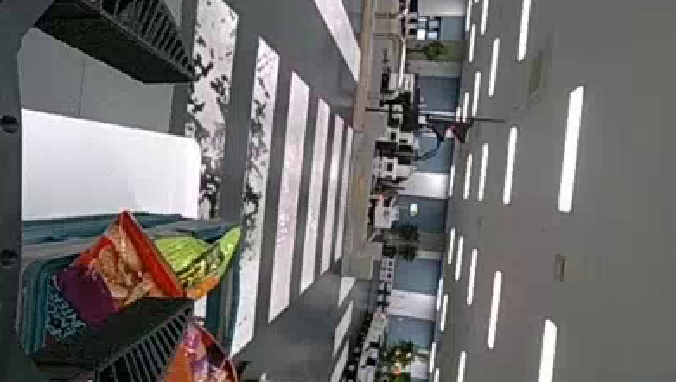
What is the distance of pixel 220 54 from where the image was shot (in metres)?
2.104

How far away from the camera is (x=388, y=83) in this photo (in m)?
8.568

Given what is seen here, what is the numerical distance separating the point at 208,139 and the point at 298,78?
5.157 feet

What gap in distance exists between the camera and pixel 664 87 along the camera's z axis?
8.228 feet

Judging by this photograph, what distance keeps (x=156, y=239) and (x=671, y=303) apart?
114.72 inches

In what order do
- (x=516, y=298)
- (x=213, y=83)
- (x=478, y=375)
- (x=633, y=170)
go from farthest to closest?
(x=478, y=375) > (x=516, y=298) > (x=633, y=170) > (x=213, y=83)

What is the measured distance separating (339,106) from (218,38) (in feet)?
10.852

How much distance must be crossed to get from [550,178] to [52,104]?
4.682 m

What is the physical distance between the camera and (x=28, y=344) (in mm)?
238

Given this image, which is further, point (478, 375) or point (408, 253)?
point (408, 253)

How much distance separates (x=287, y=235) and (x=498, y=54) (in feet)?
22.026

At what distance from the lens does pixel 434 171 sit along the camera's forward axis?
1415.2 cm

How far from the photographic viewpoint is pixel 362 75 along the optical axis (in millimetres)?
6485

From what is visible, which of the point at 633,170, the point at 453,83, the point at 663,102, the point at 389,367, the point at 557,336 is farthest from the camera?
the point at 453,83

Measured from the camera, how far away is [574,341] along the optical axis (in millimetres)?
3338

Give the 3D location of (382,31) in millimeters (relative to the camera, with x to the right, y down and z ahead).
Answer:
(808, -2874, 6739)

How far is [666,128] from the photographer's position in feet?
8.027

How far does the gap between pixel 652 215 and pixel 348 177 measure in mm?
4468

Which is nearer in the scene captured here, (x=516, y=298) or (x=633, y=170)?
(x=633, y=170)

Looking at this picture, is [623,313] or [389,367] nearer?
[623,313]

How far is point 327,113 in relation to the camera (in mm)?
4575

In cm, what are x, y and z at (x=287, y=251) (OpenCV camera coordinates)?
(-48.7, 58.7, 364.1)

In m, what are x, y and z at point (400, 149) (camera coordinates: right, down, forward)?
(1.609, -1.079, 9.739)
